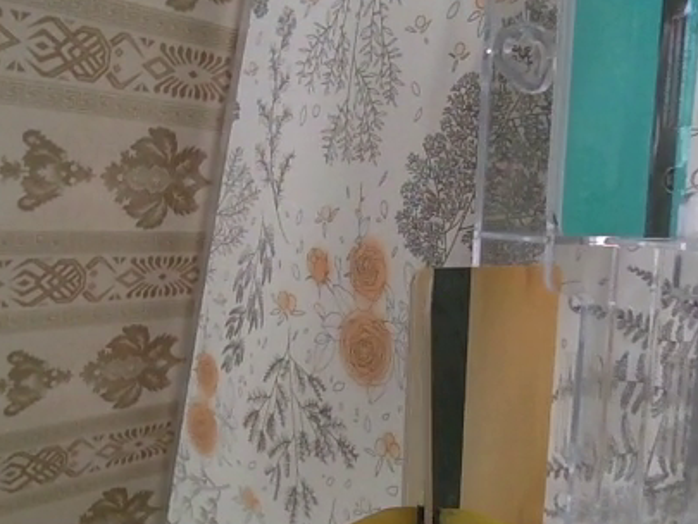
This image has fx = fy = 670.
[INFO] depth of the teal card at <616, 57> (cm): 17
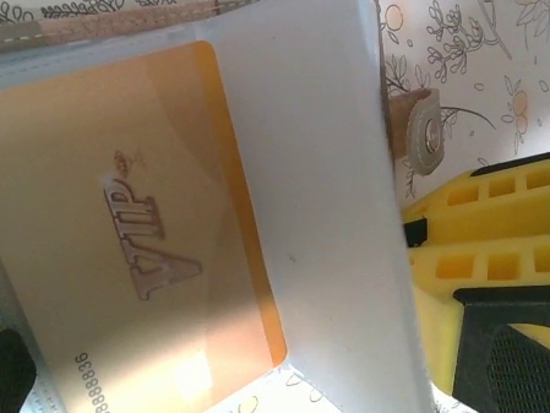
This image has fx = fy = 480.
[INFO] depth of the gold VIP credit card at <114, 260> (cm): 10
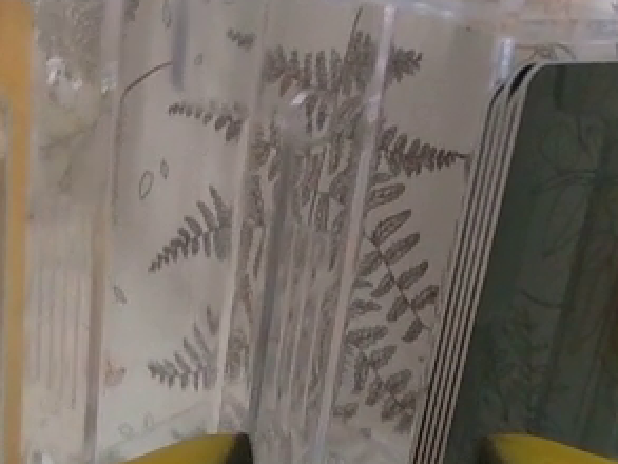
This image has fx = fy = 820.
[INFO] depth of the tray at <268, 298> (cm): 19
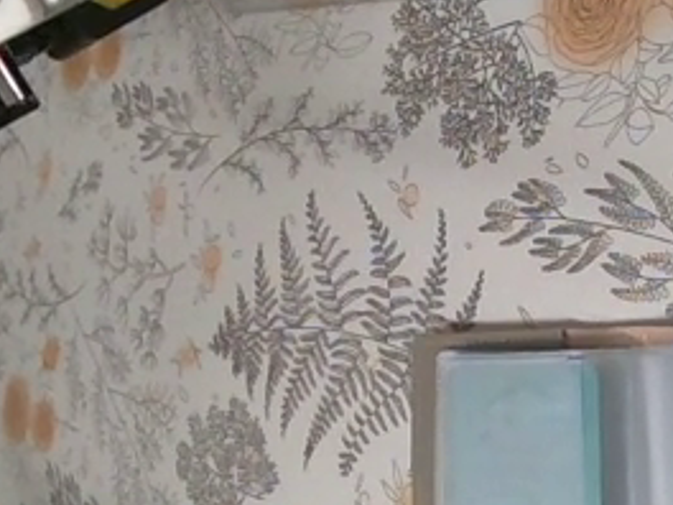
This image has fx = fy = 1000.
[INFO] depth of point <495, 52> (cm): 31
